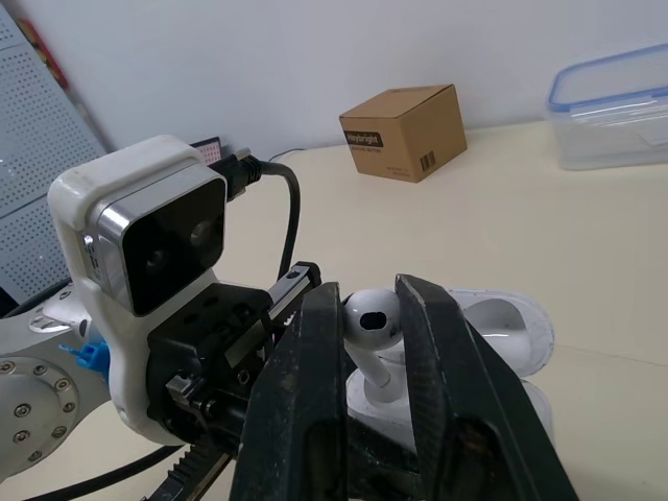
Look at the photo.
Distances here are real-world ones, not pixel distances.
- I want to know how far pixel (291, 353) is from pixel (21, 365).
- Approx. 16.3 cm.
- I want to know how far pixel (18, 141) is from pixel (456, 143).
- Approx. 101.8 cm.
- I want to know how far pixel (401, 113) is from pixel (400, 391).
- Approx. 45.7 cm.
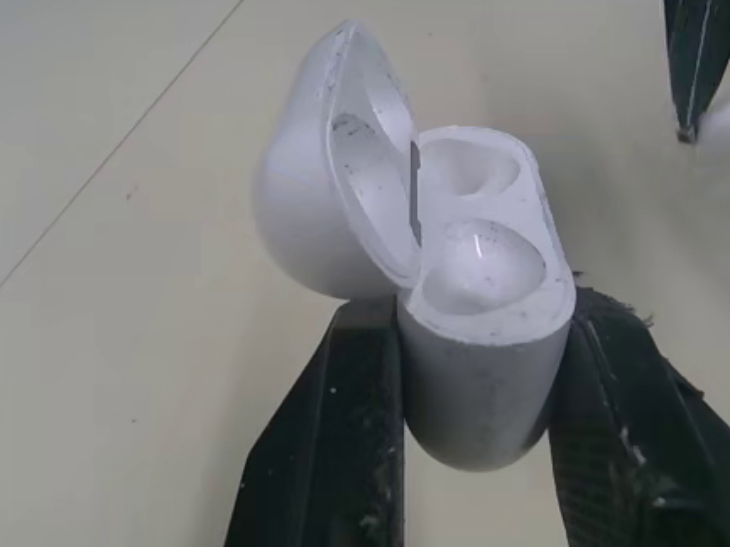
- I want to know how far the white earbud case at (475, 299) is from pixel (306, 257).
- Approx. 2.0 cm.
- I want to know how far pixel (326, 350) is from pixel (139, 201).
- Approx. 26.8 cm.
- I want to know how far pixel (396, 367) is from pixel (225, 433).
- Approx. 15.8 cm.
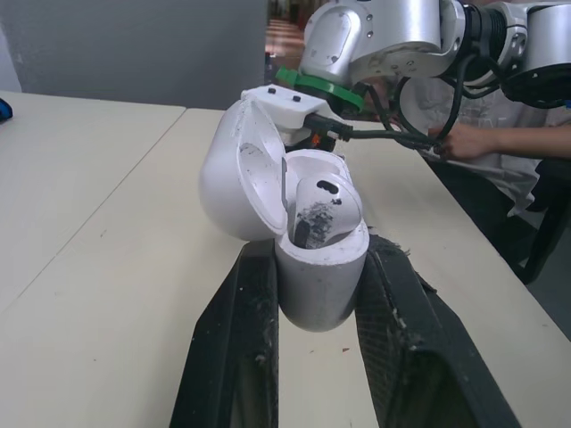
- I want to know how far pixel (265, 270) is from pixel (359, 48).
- Approx. 24.5 cm.
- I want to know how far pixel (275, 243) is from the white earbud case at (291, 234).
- Approx. 0.5 cm.
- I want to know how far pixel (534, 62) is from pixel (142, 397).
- Approx. 36.7 cm.
